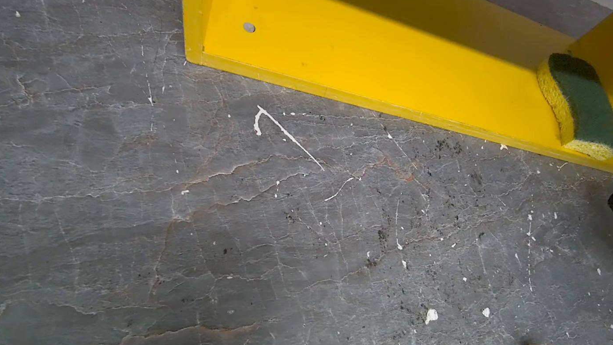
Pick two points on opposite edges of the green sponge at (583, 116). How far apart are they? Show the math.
True span: about 12.3 cm
Opposite edges: (559, 53), (600, 159)
Span in pixels = sqrt((600 - 559)^2 + (159 - 53)^2) = 114 px
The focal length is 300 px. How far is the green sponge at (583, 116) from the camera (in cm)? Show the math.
Depth = focal length * true span / span in pixels = 300 * 12.3 / 114 = 32.4 cm
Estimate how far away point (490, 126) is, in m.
0.295
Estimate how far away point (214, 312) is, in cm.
17.4
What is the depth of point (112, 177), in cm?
18.2
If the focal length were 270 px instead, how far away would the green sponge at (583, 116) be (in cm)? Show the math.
Depth = focal length * true span / span in pixels = 270 * 12.3 / 114 = 29.1 cm
